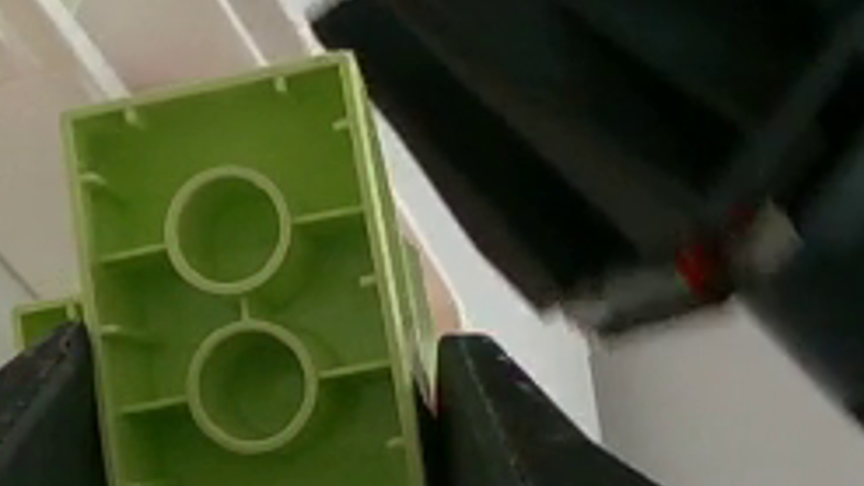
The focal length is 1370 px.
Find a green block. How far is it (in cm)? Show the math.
Pixel: (236, 204)
Endpoints: (91, 330), (406, 287)
Size in the image = √((406 - 91)² + (330 - 287)²) = 318 px
Actual size ≈ 3.3 cm
Depth = focal length × actual size / size in the image = 1370 × 3.3 / 318 = 14.2 cm
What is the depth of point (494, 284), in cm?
70.9
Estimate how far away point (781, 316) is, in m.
0.276
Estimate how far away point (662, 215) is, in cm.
24.7
